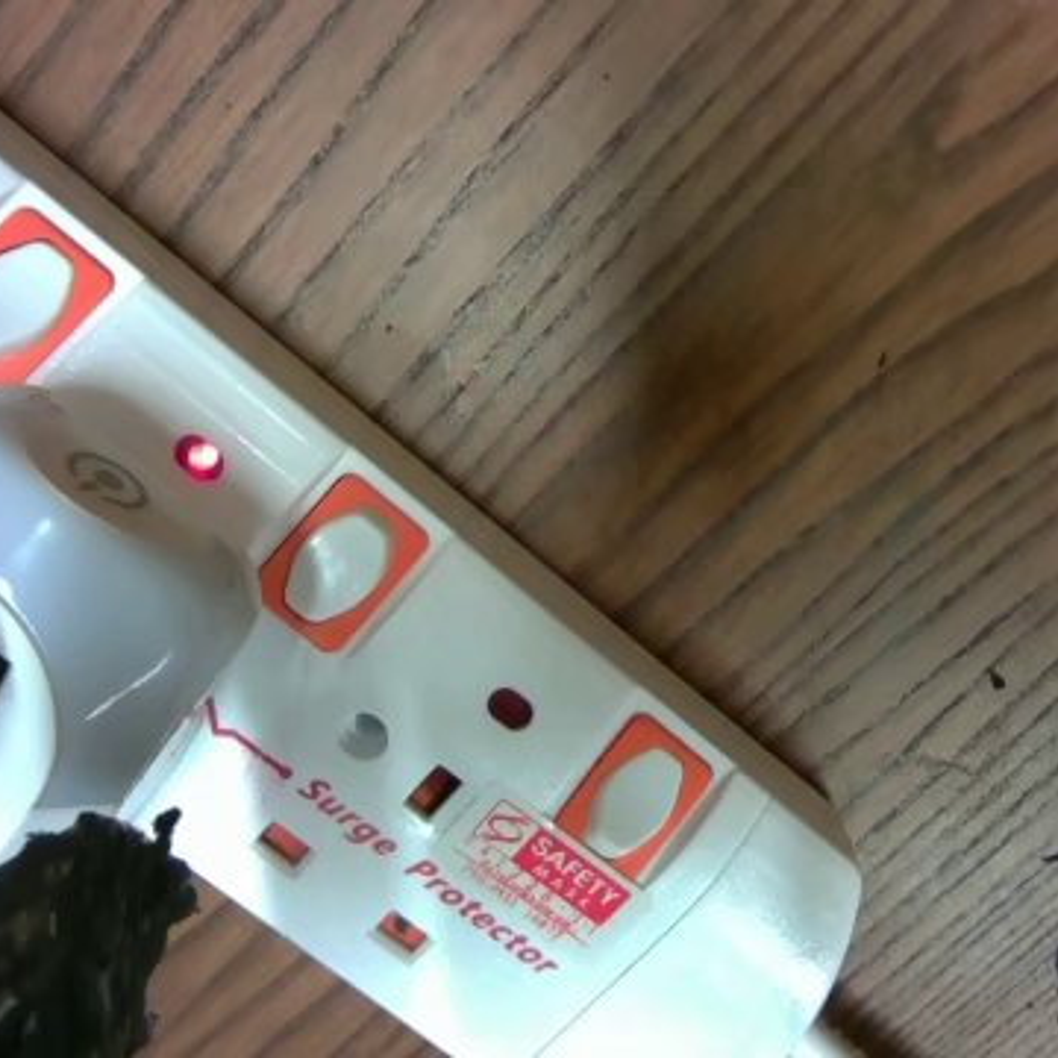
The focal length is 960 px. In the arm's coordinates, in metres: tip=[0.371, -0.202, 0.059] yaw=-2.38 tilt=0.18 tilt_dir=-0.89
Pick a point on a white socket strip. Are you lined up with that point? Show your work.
White socket strip: pixel (483, 809)
Going straight down, the gripper lands at: (624, 682)
Gap right in the picture ≈ -0.021 m
Gap up in the picture ≈ -0.017 m
Picture right, in the arm's axes = (cos(yaw), sin(yaw)) = (cos(-2.38), sin(-2.38)) = (-0.724, -0.690)
Picture up, in the arm's axes = (-sin(yaw), cos(yaw)) = (0.690, -0.724)
Move = gap right × picture right + gap up × picture up = -0.021 × (-0.724, -0.690) + (-0.017) × (0.690, -0.724) = (0.003, 0.027) m
New position = tip + move = (0.371, -0.202) + (0.003, 0.027) = (0.374, -0.175) m
Length of the move = √(0.003² + 0.027²) = 0.027 m
Lined up (within 0.02 m)? 0.027 ≥ 0.02, so no
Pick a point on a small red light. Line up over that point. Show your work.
Small red light: pixel (198, 454)
Going straight down, the gripper lands at: (624, 682)
Gap right in the picture ≈ -0.058 m
Gap up in the picture ≈ 0.035 m
Picture right, in the arm's axes = (cos(yaw), sin(yaw)) = (cos(-2.38), sin(-2.38)) = (-0.724, -0.690)
Picture up, in the arm's axes = (-sin(yaw), cos(yaw)) = (0.690, -0.724)
Move = gap right × picture right + gap up × picture up = -0.058 × (-0.724, -0.690) + 0.035 × (0.690, -0.724) = (0.066, 0.015) m
New position = tip + move = (0.371, -0.202) + (0.066, 0.015) = (0.437, -0.187) m
Length of the move = √(0.066² + 0.015²) = 0.068 m
Lined up to begin with (within 0.02 m)? 0.068 ≥ 0.02, so no
